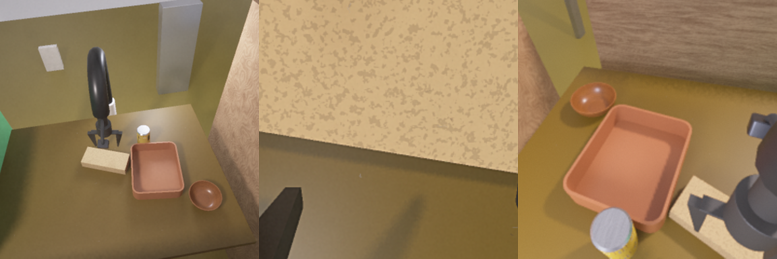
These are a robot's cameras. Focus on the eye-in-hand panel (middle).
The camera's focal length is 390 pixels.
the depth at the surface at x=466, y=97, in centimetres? Roughly 20.6 centimetres
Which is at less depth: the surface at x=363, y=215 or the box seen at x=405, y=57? The box seen at x=405, y=57
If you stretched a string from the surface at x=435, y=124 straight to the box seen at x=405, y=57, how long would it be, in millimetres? Roughly 41 millimetres
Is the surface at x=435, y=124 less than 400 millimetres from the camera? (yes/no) Yes
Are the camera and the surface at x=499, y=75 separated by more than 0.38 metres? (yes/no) No
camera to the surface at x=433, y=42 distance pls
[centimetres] Roughly 19.2 centimetres
